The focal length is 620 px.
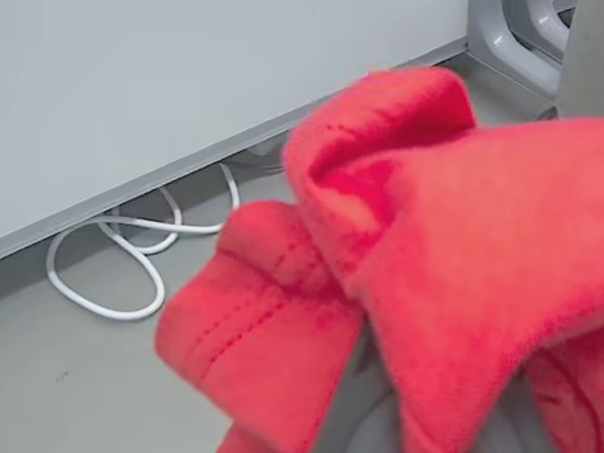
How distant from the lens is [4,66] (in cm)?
51.9

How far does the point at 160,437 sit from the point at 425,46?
48.5cm

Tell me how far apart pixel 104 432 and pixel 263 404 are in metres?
0.483

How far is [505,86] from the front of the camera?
762 millimetres

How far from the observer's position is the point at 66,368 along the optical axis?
59.6 centimetres

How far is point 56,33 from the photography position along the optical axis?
0.520 m

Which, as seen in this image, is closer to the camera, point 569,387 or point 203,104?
point 569,387

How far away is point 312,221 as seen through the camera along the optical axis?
0.100 metres

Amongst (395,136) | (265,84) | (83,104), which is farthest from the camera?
(265,84)

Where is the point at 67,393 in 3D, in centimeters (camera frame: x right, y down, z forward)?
(-19.3, 14.3, 57.7)

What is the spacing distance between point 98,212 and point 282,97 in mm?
206

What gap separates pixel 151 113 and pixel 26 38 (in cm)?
11.6

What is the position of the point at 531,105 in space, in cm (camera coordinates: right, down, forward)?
(28.1, -15.1, 73.0)

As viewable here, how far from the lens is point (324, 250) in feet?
0.321

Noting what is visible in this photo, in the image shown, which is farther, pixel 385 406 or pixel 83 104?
pixel 83 104

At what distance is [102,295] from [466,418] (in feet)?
2.019

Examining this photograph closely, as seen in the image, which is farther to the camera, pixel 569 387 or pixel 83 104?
pixel 83 104

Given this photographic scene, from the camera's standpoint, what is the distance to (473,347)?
69mm

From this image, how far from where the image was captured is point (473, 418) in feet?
0.218

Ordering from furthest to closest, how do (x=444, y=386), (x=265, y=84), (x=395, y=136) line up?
(x=265, y=84) → (x=395, y=136) → (x=444, y=386)

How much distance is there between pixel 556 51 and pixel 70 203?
552 mm

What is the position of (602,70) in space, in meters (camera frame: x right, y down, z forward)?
(0.234, -0.125, 0.452)

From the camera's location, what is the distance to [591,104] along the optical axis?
474 mm
